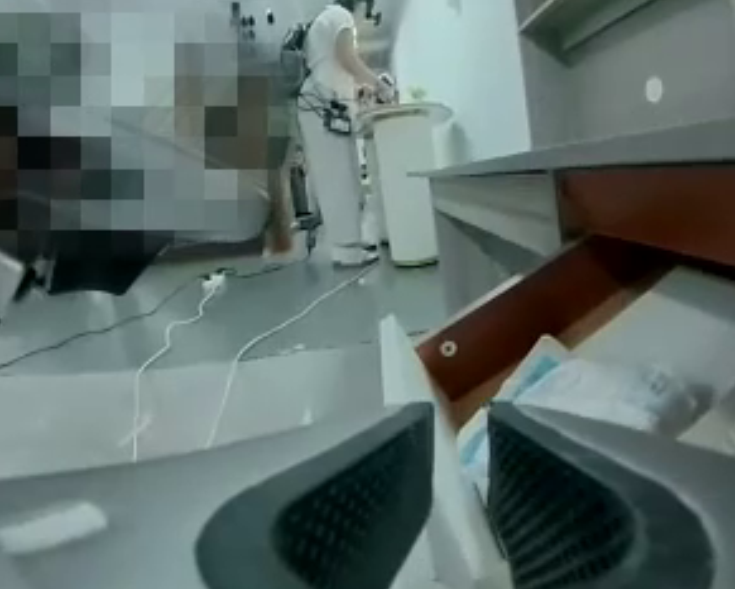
The distance between the lens and the spot at column 253, row 334 is 52 inches.
Depth comparison of the spot at column 316, row 170 and the spot at column 711, row 132: the farther is the spot at column 316, row 170.
The spot at column 392, row 284 appears at a camera distance of 65 inches.
Depth-wise, of the spot at column 647, row 99 and the spot at column 215, row 393, the nearer is the spot at column 647, row 99.
The image puts the spot at column 632, row 3 at a depth of 18 inches.
The direct distance between the spot at column 316, row 170 and the spot at column 647, row 99 works out to 65 inches.
